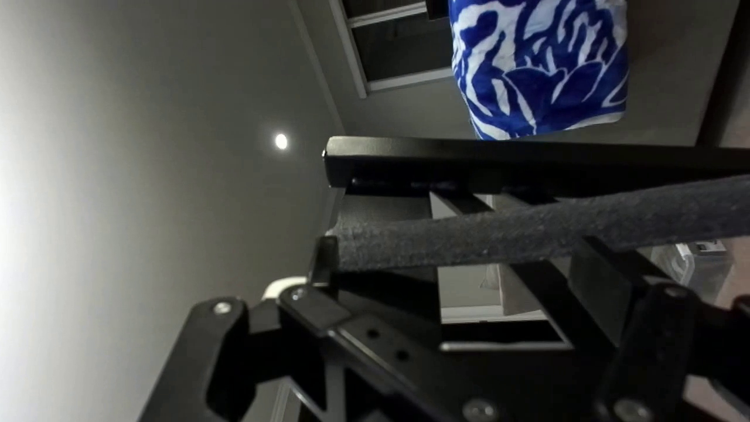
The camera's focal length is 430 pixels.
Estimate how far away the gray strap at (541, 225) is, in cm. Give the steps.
Physical span ≈ 2.1 cm
Opposite edges: (539, 205), (546, 258)
Span in the image = √((546 - 539)² + (258 - 205)²) = 53 px
Depth = focal length × physical span / span in the image = 430 × 2.1 / 53 = 17.0 cm
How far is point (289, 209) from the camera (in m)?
3.764
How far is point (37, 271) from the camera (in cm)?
169.1
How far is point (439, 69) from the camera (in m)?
4.557
